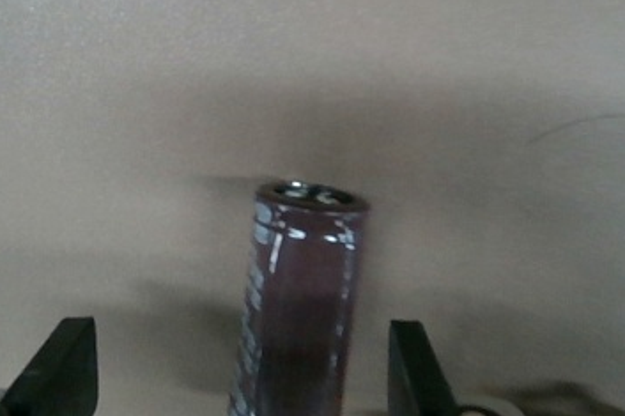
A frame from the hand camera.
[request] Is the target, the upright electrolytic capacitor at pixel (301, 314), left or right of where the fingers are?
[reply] right
